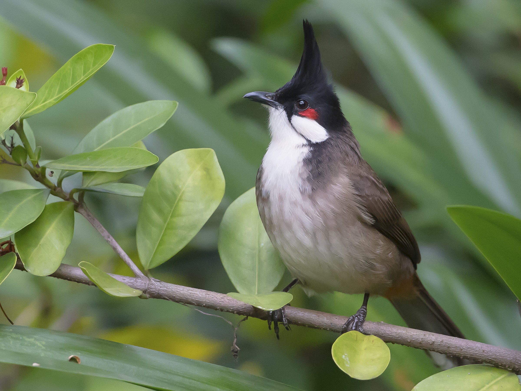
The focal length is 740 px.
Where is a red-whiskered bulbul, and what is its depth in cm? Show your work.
Position in the image: (335, 202)
Edges: (278, 90), (408, 325)
Size in pixels = √((408 - 278)² + (325 - 90)²) = 269 px
Real size ≈ 11.7 cm
Distance = focal length × real size / size in pixels = 740 × 11.7 / 269 = 32.2 cm
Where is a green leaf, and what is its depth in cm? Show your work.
Position in the image: (177, 203)
Edges: (143, 266), (209, 148)
Size in pixels = √((209 - 143)² + (266 - 148)²) = 135 px
Real size ≈ 4.8 cm
Distance = focal length × real size / size in pixels = 740 × 4.8 / 135 = 26.3 cm
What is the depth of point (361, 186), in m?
0.321
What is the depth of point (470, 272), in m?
0.416
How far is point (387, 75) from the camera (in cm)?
42.4
